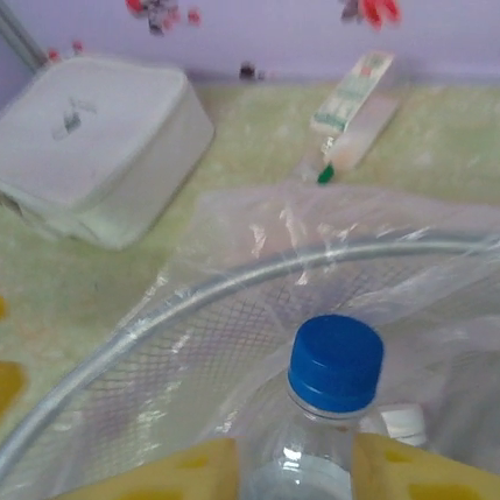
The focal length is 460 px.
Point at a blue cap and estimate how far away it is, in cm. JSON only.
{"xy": [338, 350], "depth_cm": 13.8}
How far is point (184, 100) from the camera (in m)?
0.533
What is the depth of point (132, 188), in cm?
50.8
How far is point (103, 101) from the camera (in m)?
0.553
